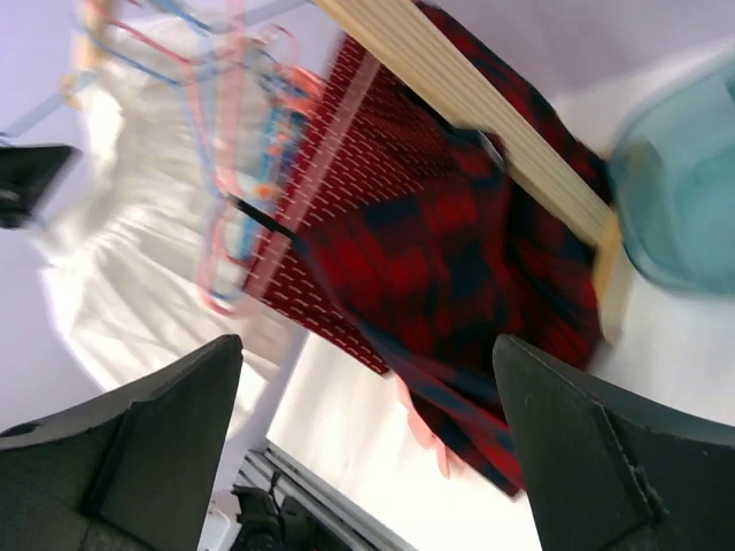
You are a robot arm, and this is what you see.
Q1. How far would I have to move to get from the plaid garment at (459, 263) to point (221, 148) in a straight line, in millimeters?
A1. Roughly 352 millimeters.

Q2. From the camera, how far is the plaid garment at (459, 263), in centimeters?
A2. Its depth is about 36.3 centimeters.

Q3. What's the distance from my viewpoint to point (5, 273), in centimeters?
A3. 69.7 centimeters or so.

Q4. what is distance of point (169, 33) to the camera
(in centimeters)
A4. It's roughly 53.3 centimeters from the lens.

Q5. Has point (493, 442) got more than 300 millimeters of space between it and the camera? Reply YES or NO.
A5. YES

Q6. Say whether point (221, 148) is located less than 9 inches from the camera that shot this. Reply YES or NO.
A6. NO

